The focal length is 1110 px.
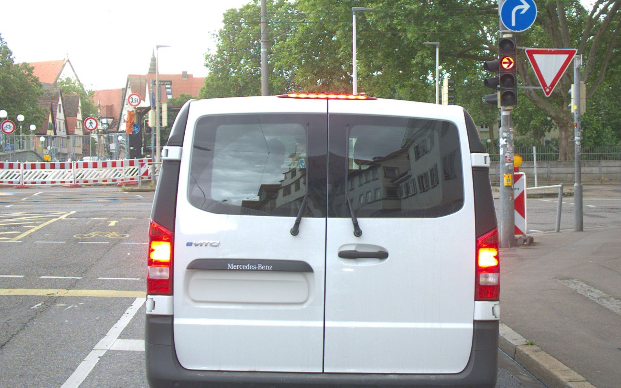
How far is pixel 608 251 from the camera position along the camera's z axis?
16.7m

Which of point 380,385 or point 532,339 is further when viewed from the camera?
point 532,339

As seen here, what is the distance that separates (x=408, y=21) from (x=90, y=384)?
115 ft

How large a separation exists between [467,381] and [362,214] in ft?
3.22

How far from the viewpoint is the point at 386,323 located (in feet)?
18.0

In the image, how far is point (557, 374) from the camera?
7.70 meters

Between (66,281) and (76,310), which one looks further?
(66,281)

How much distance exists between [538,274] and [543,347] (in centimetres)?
558

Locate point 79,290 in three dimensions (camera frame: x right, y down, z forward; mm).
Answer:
(-2549, 1108, 12359)

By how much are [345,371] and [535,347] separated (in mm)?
3481

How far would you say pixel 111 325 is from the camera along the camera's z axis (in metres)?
10.1

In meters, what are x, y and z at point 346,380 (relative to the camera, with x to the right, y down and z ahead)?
(0.19, 0.93, 5.48)

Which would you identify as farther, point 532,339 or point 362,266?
point 532,339

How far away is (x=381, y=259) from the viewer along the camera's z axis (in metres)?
5.46

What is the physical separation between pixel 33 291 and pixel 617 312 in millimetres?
6186

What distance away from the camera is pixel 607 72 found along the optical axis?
53770mm

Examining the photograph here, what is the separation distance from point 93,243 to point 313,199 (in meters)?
13.0

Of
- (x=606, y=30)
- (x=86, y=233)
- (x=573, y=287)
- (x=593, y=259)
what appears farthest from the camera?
(x=606, y=30)

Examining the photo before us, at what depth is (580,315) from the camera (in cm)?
1045

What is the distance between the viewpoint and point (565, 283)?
43.4 ft

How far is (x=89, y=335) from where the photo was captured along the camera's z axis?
9.64 metres

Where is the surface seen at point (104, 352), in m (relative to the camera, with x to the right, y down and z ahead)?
(-1.60, 1.28, 8.74)

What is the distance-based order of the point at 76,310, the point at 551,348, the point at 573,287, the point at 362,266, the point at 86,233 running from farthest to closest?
the point at 86,233, the point at 573,287, the point at 76,310, the point at 551,348, the point at 362,266
